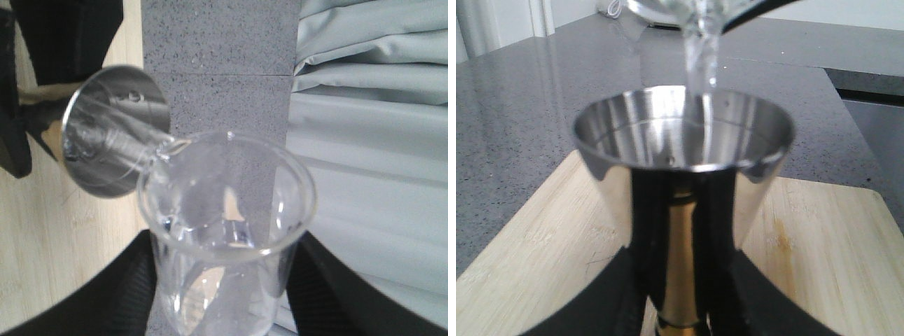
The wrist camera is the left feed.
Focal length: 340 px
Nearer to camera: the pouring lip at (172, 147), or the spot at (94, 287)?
spot at (94, 287)
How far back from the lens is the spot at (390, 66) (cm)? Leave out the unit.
46.9
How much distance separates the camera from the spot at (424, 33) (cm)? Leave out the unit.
43.4
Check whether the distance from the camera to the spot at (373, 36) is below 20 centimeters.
no
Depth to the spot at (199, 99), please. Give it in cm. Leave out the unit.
38.3
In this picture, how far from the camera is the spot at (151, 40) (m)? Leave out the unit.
0.312
